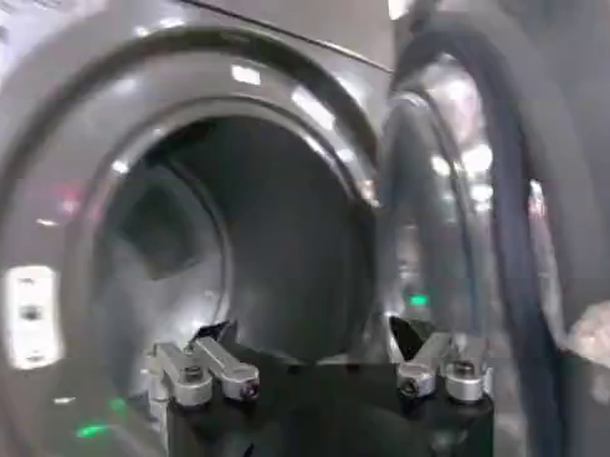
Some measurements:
The spot at (x=98, y=134) vs the spot at (x=276, y=34): is the first one farther from the camera? Reply YES or NO.
NO
I need to know which of the spot at (x=163, y=34) and the spot at (x=40, y=206) is farther from the camera.
the spot at (x=163, y=34)
For this image, determine the depth of the spot at (x=35, y=61). (in metres)
about 0.333 metres
I'm wondering how far the spot at (x=37, y=147) is from the spot at (x=35, y=61). (in metres)
about 0.070 metres
How far is the spot at (x=276, y=34) from the spot at (x=88, y=108)? (in metres)
about 0.273 metres
Say the depth of the spot at (x=37, y=147). (in metres)
about 0.343 metres
Looking at this photo, what's the depth of the spot at (x=88, y=108)? (in metres)
about 0.373 metres
